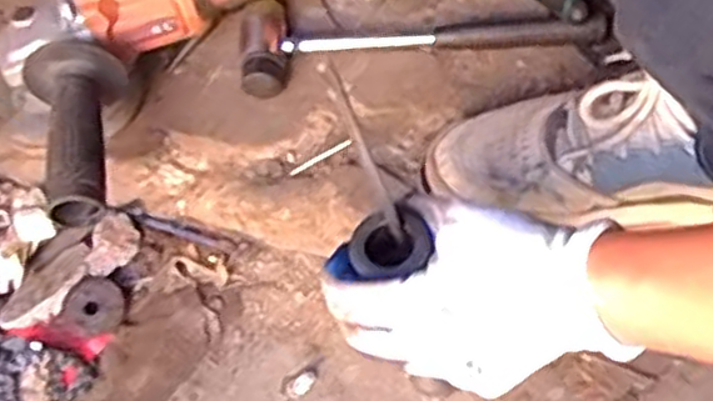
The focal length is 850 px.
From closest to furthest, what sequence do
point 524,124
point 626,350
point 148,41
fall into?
point 626,350 < point 524,124 < point 148,41

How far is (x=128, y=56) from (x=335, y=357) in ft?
0.85

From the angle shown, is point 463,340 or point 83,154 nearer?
point 463,340

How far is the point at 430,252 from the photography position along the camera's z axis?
1.335 ft

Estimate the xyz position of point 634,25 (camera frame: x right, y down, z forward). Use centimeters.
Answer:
(12.6, -8.0, 37.6)

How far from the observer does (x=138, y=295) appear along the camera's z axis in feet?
2.20

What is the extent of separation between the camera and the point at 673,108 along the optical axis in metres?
0.46

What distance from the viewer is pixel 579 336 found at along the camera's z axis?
0.40 metres

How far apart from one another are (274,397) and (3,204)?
27.1cm

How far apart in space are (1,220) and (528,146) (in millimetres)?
422

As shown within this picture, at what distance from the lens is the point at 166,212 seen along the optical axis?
688 mm

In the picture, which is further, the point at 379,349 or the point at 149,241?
the point at 149,241

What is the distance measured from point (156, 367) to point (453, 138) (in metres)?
0.28

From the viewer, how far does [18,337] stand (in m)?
0.66

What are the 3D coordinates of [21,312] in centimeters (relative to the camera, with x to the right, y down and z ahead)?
(-24.5, 8.4, 66.3)

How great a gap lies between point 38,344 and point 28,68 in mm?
204

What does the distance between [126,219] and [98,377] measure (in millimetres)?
121

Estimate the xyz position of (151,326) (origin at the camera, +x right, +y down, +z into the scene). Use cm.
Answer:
(-15.0, 9.5, 65.3)

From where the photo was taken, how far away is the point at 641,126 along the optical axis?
0.47 metres

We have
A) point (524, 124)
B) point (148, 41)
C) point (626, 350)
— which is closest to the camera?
point (626, 350)

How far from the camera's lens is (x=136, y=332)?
0.65 m

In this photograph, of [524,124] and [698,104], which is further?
[524,124]

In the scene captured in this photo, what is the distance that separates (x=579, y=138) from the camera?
0.50 m
